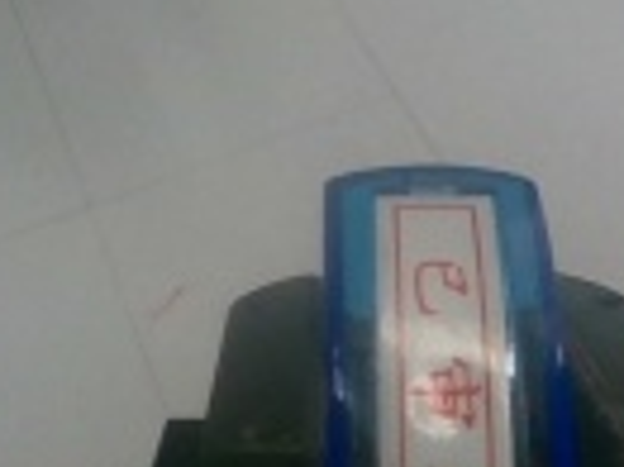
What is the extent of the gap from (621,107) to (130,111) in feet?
0.458

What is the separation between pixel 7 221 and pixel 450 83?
0.426 feet

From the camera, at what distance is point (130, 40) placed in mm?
325

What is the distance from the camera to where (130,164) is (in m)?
0.294

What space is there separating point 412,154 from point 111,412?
0.106 m

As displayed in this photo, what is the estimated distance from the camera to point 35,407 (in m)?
0.249

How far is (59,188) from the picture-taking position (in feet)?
0.953

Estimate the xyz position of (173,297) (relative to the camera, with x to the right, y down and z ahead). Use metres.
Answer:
(-0.035, 0.017, 0.264)

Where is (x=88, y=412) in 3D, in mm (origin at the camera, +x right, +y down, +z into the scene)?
(-53, 43, 246)

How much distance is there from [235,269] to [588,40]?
12.5cm

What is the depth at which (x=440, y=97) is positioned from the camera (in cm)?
29.7

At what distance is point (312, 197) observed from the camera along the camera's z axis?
0.279 meters

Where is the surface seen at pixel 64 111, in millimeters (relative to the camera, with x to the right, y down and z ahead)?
(-72, -35, 309)

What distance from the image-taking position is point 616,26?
0.307 meters

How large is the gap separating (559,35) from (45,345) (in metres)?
0.170

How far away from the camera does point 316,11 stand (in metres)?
0.324

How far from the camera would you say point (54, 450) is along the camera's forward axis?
241 mm
